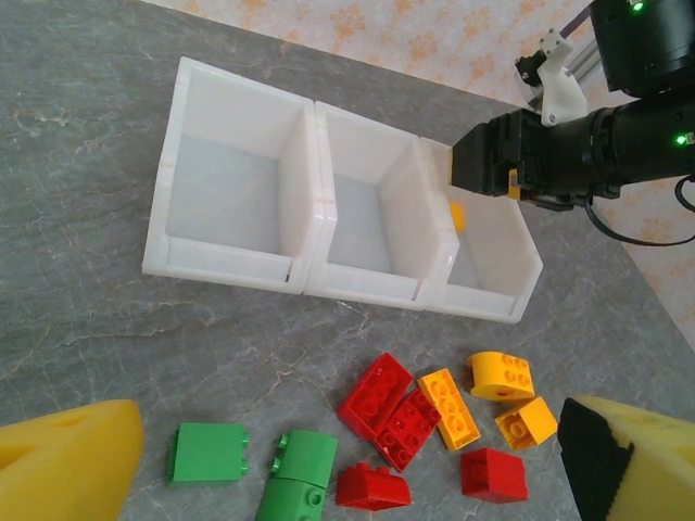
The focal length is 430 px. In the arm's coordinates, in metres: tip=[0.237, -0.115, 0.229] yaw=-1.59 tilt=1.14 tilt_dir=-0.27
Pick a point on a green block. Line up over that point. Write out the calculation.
Green block: pixel (206, 456)
Where the gripper would land: (177, 512)
Error right in the image ≈ 0.005 m
Error up in the image ≈ 0.027 m
Image right, in the arm's axes = (cos(yaw), sin(yaw)) = (cos(-1.59), sin(-1.59)) = (-0.019, -1.000)
Image up, in the arm's axes = (-sin(yaw), cos(yaw)) = (1.000, -0.019)
Move = error right × image right + error up × image up = 0.005 × (-0.019, -1.000) + 0.027 × (1.000, -0.019) = (0.027, -0.006) m
Target = tip + move = (0.237, -0.115) + (0.027, -0.006) = (0.264, -0.121) m
Length of the move = √(0.027² + (-0.006)²) = 0.028 m
Lined up to begin with (within 0.02 m)? 0.028 ≥ 0.02, so no
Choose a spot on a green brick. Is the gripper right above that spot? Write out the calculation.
Green brick: pixel (305, 458)
Where the gripper would land: (177, 512)
Error right in the image ≈ 0.069 m
Error up in the image ≈ 0.032 m
Image right, in the arm's axes = (cos(yaw), sin(yaw)) = (cos(-1.59), sin(-1.59)) = (-0.019, -1.000)
Image up, in the arm's axes = (-sin(yaw), cos(yaw)) = (1.000, -0.019)
Move = error right × image right + error up × image up = 0.069 × (-0.019, -1.000) + 0.032 × (1.000, -0.019) = (0.031, -0.070) m
Target = tip + move = (0.237, -0.115) + (0.031, -0.070) = (0.268, -0.185) m
Length of the move = √(0.031² + (-0.070)²) = 0.077 m
Lined up (within 0.02 m)? 0.077 ≥ 0.02, so no
